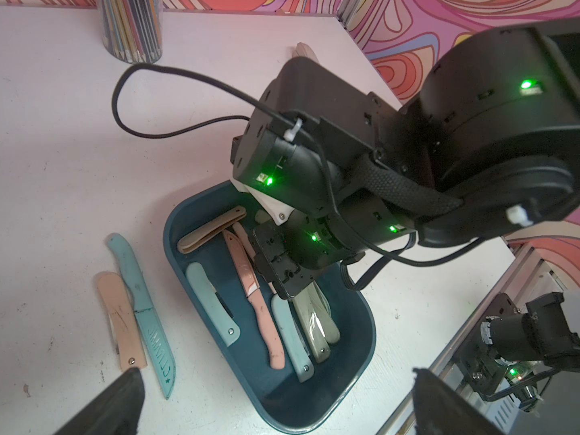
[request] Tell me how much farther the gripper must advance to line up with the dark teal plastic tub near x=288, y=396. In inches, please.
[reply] 4.8
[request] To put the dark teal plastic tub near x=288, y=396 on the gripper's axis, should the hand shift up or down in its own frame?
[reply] down
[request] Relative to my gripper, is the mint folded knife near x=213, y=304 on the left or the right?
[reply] left
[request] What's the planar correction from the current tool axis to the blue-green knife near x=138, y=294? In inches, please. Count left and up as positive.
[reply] (5.5, -3.7)
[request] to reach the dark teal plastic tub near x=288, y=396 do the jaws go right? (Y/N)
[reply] Y
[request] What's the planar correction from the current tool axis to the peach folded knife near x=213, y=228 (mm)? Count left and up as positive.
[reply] (72, -58)
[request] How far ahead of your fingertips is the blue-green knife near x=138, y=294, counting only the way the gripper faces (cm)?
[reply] 15.9
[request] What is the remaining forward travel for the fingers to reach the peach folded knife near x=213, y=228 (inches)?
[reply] 9.1
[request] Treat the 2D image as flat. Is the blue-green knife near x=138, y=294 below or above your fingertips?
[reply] above
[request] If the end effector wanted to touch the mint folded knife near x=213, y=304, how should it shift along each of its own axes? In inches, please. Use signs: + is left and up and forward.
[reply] (2.6, -4.5, 6.7)
